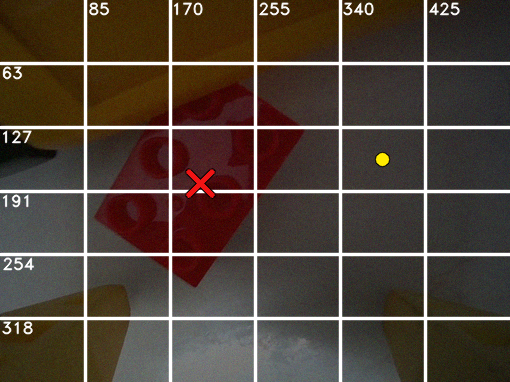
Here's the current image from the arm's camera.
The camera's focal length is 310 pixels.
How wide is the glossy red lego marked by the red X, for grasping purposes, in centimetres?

approx. 3.1 cm

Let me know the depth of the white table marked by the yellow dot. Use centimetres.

approx. 8.7 cm

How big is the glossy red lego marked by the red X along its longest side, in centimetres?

approx. 4.7 cm

